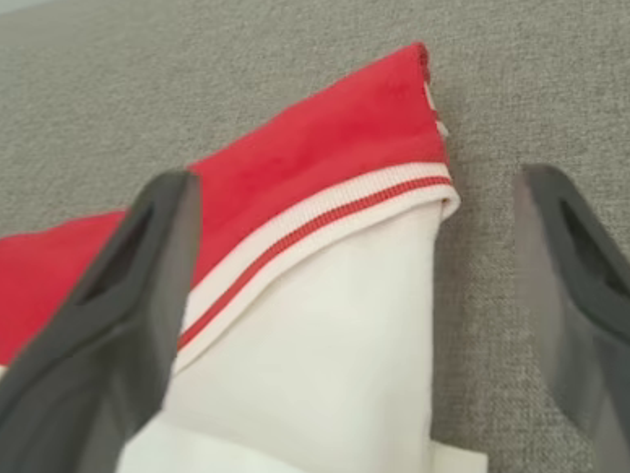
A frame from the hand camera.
Query: How far is the point at (560, 459) from where the picture was taken?
Result: ~6.4 inches
Query: Estimate how far the point at (560, 459) lies from the point at (551, 67) in the physical scene.
Result: ~4.5 inches
Query: is the point at (304, 197) more distant from the lens than the point at (145, 345)
Result: Yes
